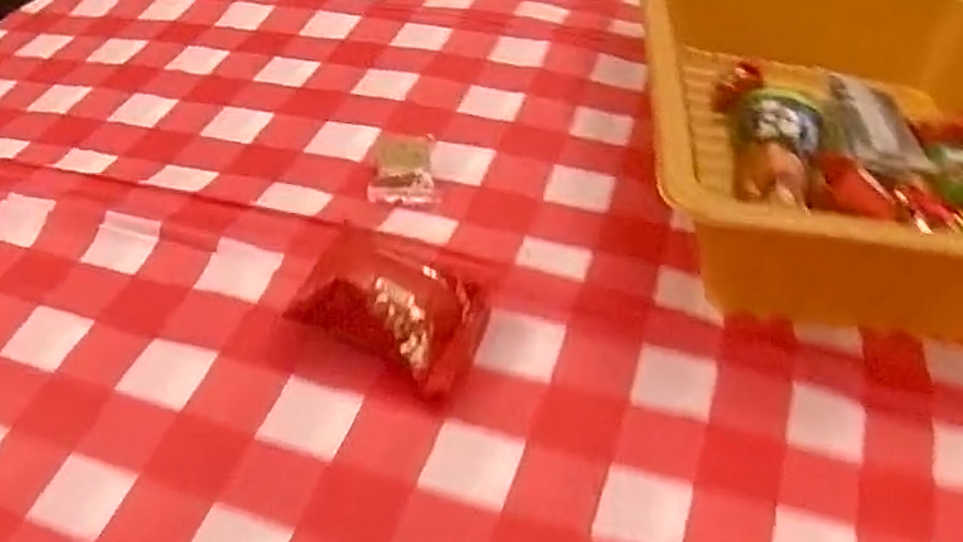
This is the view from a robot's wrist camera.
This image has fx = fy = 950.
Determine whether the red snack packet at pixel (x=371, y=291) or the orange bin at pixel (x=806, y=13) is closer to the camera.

Should be the red snack packet.

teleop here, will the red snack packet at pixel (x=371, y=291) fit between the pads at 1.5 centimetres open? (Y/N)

N

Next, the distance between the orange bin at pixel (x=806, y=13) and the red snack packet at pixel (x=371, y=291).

Close to 13.1 inches.

